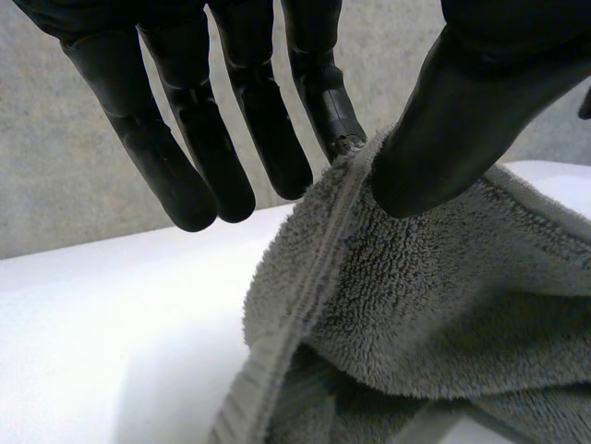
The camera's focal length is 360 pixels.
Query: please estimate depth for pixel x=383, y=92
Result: roughly 72.8 cm
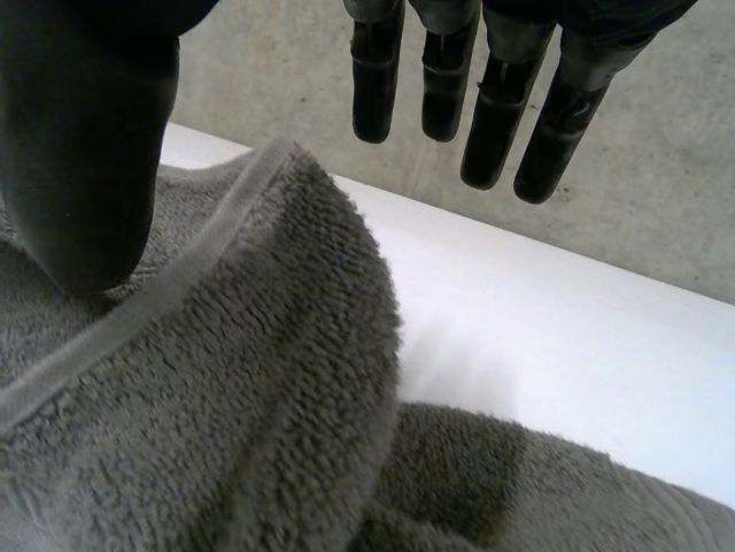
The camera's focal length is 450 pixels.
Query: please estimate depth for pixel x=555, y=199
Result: roughly 61.6 cm
